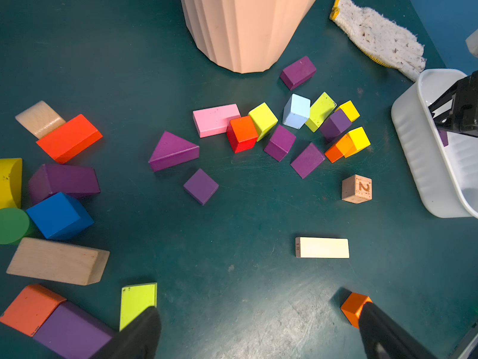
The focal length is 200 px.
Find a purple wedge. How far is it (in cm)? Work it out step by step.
Position in the image: (307, 160)
Endpoints: (296, 171), (319, 150)
Size in the image = sqrt((319 - 296)**2 + (171 - 150)**2) = 31 px
Real size ~ 4.2 cm
Depth = focal length * real size / size in the image = 200 * 4.2 / 31 = 27.1 cm
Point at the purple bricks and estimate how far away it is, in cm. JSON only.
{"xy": [174, 150], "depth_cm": 22.4}
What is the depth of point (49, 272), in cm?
17.2
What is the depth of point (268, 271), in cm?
25.4
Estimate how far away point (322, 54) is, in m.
0.363
